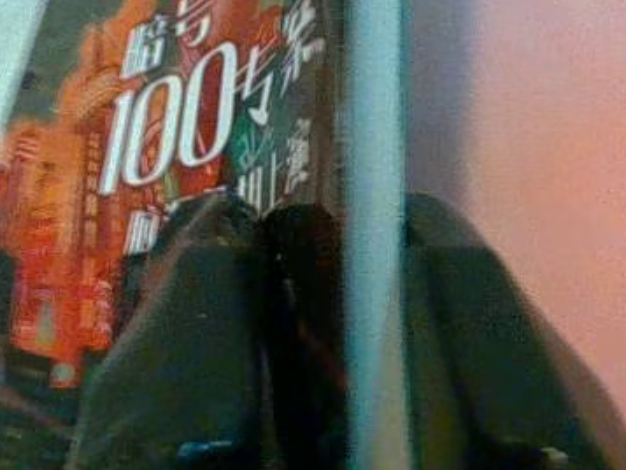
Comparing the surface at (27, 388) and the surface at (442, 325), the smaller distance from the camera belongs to the surface at (442, 325).
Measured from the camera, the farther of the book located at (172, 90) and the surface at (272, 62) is the book located at (172, 90).
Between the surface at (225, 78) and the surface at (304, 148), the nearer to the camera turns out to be the surface at (304, 148).
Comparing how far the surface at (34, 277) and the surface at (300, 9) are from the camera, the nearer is the surface at (300, 9).
